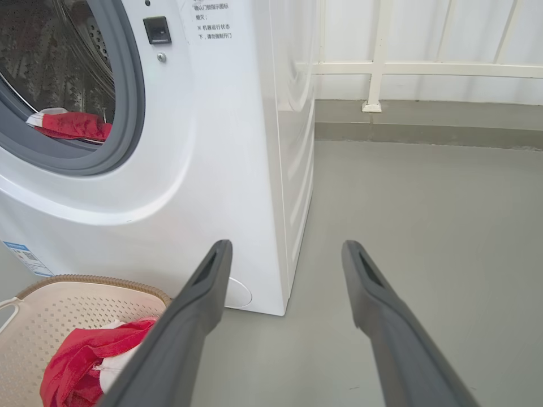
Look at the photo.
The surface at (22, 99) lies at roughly 46 centimetres from the camera.
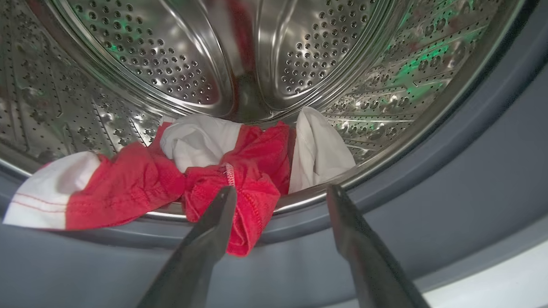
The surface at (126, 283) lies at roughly 13 centimetres from the camera.
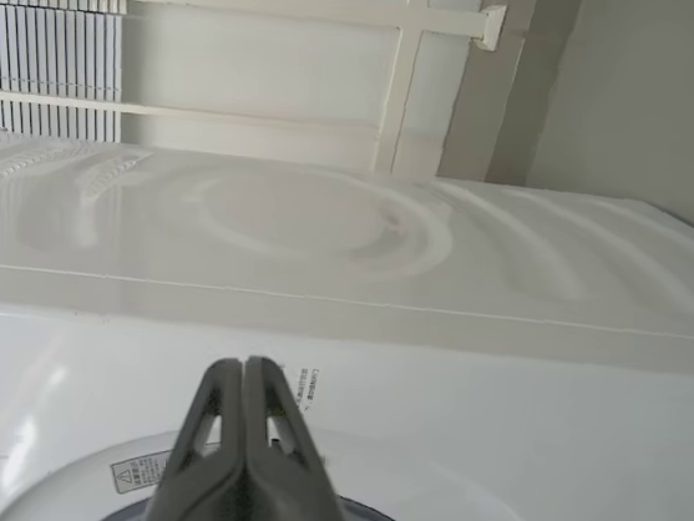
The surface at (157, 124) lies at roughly 126 centimetres from the camera.
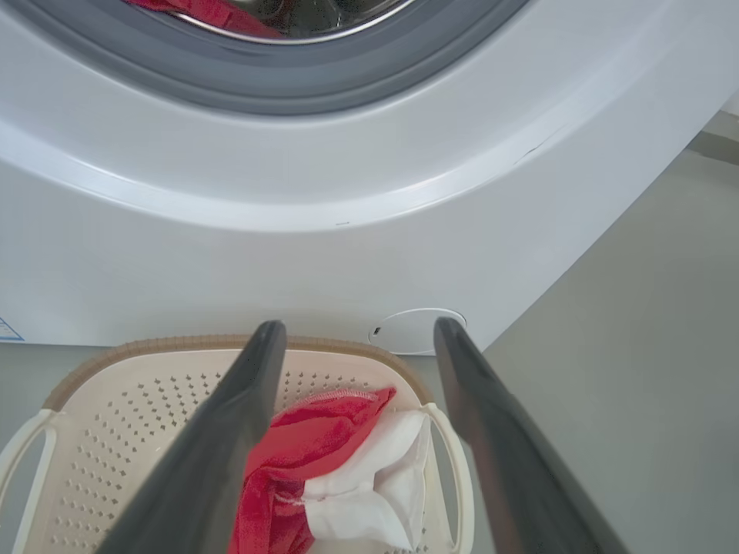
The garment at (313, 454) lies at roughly 30 centimetres from the camera.
